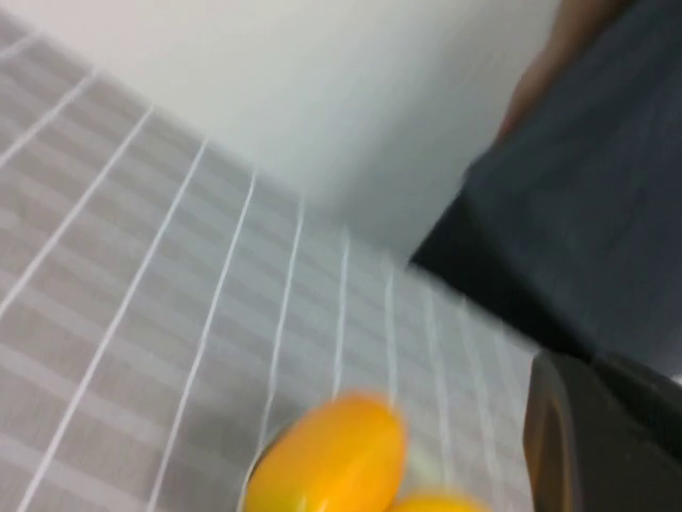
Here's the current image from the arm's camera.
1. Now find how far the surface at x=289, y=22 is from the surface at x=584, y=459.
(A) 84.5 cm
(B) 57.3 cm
B
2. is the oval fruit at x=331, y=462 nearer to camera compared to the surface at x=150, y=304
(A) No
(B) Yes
B
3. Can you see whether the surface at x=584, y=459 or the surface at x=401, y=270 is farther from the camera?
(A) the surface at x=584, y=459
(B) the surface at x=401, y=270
B
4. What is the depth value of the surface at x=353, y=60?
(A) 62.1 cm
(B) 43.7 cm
A
